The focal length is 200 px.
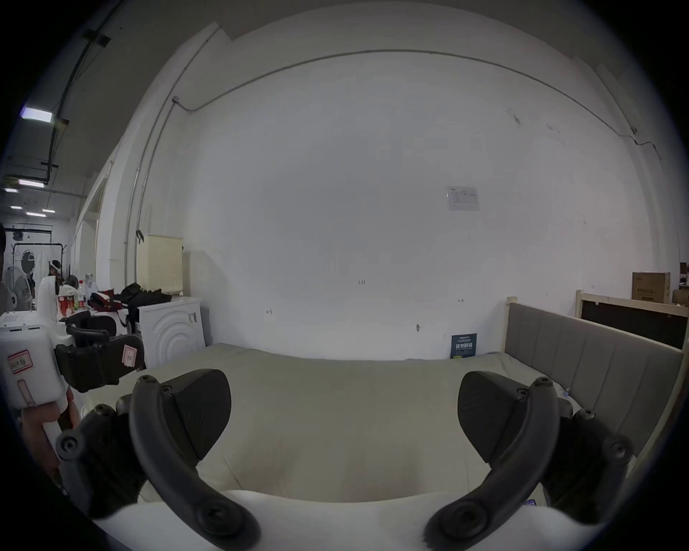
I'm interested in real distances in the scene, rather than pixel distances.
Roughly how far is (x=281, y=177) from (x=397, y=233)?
911mm

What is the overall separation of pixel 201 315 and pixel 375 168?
1.807m

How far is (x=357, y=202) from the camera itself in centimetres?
122.4

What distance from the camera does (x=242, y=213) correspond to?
4.566ft

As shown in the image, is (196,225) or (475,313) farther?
(196,225)

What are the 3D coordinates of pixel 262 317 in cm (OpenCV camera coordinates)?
(-57.8, 29.2, 135.1)

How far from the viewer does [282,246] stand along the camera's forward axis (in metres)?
1.322

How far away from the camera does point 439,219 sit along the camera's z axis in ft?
3.708

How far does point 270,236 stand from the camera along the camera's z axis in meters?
1.341

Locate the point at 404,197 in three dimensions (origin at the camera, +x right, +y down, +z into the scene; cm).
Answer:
(37.3, -48.4, 116.9)

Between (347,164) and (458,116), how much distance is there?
3.216ft

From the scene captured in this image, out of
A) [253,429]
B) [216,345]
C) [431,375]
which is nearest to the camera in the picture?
[253,429]

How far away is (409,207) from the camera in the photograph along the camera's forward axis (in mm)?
1164

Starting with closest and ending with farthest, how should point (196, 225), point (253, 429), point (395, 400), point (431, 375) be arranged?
point (253, 429)
point (395, 400)
point (431, 375)
point (196, 225)

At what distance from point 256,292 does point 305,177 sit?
34.74 inches

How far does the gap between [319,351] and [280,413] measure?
653 mm

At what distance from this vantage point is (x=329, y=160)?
1.258 meters

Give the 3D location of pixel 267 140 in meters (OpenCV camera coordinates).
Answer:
(-0.629, -1.108, 1.359)

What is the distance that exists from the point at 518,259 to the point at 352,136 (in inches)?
55.43

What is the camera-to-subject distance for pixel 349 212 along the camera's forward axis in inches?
48.59

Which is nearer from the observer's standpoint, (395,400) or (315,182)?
(395,400)

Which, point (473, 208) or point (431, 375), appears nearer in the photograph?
point (431, 375)

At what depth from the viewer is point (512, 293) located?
1.016 m
